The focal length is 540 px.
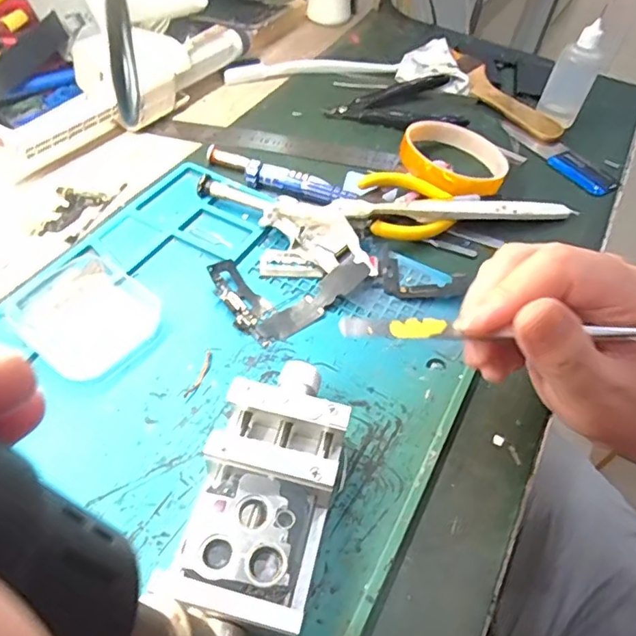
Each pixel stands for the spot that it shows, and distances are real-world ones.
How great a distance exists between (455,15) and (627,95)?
72.1 cm

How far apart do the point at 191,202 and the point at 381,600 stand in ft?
0.897

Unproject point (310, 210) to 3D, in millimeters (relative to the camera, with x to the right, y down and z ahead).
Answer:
(-5, -68, 347)

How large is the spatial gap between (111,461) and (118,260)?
0.130m

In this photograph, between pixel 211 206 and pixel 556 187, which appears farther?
pixel 556 187

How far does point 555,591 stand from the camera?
0.464m

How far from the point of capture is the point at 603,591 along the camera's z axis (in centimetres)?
45.4

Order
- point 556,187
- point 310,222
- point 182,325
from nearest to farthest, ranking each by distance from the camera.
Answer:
point 182,325, point 310,222, point 556,187

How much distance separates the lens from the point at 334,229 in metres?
0.349

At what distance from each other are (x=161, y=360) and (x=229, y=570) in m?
0.123

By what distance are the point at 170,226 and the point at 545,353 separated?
0.249m

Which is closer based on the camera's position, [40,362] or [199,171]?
[40,362]

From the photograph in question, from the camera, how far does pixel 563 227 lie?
1.309ft

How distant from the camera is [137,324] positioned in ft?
0.987

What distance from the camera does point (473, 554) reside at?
9.53 inches

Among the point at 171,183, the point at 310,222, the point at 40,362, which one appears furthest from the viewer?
the point at 171,183

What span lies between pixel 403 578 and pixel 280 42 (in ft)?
1.668

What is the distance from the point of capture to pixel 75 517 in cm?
9.1

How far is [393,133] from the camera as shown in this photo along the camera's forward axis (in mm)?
462

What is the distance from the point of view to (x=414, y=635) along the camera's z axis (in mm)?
218

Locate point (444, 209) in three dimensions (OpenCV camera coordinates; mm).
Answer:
(86, -74, 373)

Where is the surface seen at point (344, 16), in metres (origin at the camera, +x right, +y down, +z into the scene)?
(0.029, -0.329, 0.600)

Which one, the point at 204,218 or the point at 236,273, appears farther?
the point at 204,218
